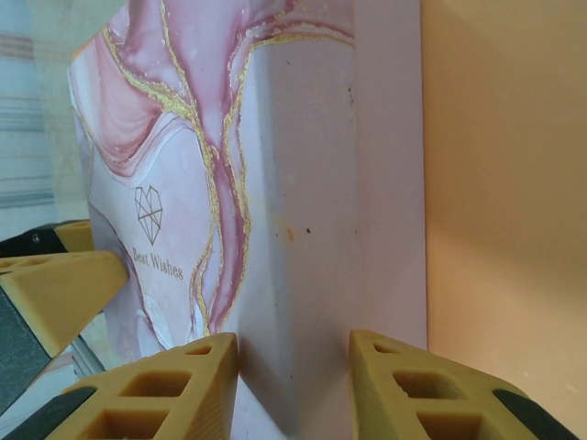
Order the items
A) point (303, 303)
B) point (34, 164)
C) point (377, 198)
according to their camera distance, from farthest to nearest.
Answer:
1. point (34, 164)
2. point (377, 198)
3. point (303, 303)

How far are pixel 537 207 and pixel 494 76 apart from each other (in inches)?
1.59

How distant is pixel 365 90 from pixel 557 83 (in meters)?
0.05

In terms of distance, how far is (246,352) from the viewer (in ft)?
0.30

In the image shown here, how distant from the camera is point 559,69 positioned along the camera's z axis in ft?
0.31

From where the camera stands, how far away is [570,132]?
95 mm

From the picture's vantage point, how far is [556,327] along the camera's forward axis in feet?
0.34

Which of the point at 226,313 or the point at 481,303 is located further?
the point at 481,303

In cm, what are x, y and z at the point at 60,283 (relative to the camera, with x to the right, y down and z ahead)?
(-8.7, 2.5, 13.5)

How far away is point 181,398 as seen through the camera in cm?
6.2

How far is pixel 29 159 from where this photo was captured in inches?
21.73

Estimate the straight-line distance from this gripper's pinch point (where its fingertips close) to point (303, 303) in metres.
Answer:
0.02

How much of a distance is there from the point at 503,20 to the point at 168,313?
5.52 inches

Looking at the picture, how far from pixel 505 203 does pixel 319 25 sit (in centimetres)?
7.6

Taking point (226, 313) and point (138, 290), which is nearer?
point (226, 313)

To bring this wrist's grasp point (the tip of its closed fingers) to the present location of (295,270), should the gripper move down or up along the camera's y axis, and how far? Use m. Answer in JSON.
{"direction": "up", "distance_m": 0.022}

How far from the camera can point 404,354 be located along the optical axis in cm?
7.7

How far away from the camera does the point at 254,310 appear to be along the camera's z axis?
86 mm

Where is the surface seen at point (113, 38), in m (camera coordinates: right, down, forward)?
(-0.063, -0.063, 0.126)

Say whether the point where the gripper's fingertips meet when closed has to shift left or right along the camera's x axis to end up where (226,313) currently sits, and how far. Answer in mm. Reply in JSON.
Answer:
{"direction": "left", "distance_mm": 18}

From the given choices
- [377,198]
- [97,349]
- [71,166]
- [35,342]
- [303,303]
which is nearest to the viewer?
[303,303]

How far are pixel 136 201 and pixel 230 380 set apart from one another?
80mm

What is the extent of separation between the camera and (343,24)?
0.08 metres

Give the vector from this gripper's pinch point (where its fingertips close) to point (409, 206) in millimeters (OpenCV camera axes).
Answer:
(37, -37, 22)

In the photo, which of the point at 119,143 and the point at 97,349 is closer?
the point at 119,143

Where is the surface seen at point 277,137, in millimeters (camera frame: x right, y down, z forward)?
(-3, -16, 74)
